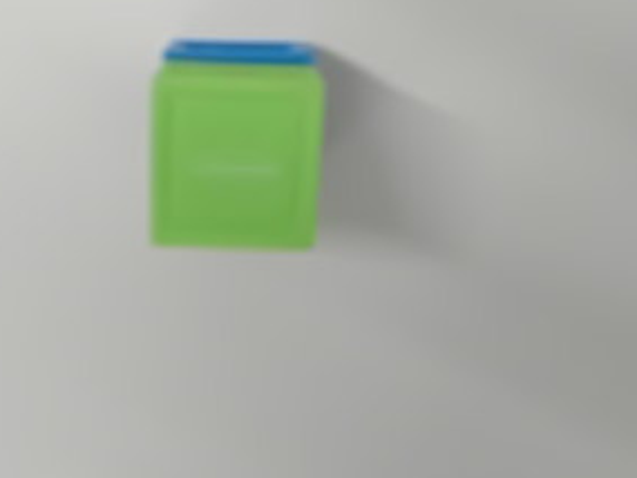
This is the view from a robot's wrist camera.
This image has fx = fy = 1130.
**Question:** From where this photo was taken, how far away is point 132,380?
A: 49 centimetres
B: 24 centimetres
**Answer:** A

**Question:** Does the gap between the lens and point 153,260 exceed 120 centimetres?
A: Yes
B: No
**Answer:** B

**Question:** I want to know how far point 347,260 is from the camera.
A: 7 centimetres
B: 14 centimetres
C: 48 centimetres
D: 26 centimetres
**Answer:** C

